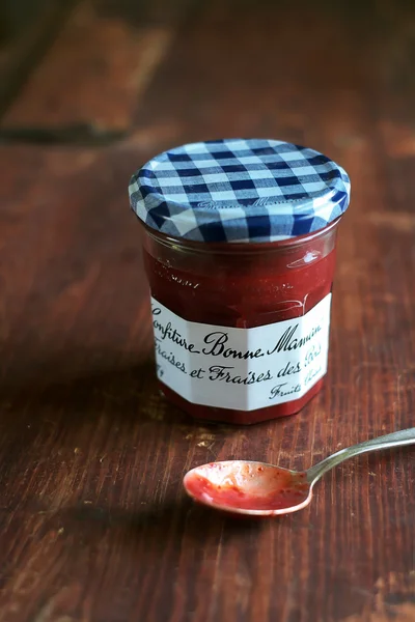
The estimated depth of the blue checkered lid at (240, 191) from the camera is 40 centimetres.
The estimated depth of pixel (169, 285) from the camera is 42 centimetres.
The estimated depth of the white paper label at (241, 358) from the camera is 42 centimetres.
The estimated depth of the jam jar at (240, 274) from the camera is 40 centimetres.
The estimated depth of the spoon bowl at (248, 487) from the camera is 41 centimetres.
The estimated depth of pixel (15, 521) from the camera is 40 centimetres.
